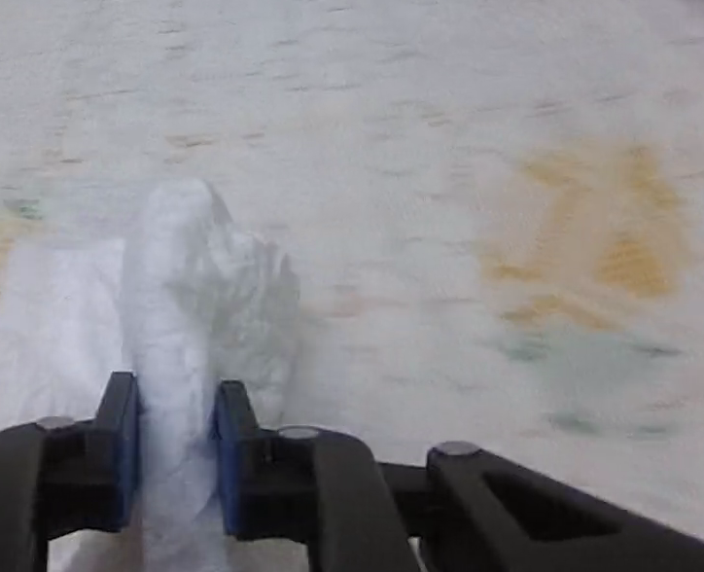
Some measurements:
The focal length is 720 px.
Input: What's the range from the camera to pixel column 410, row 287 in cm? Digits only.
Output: 19.6
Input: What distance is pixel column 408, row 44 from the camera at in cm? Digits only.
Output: 28.1
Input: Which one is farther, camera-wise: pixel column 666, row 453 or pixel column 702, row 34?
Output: pixel column 702, row 34
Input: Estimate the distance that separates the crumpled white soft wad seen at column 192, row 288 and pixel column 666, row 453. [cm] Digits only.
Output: 11.7
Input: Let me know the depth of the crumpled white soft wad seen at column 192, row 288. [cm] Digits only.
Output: 13.3
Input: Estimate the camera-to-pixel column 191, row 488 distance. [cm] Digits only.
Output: 11.0
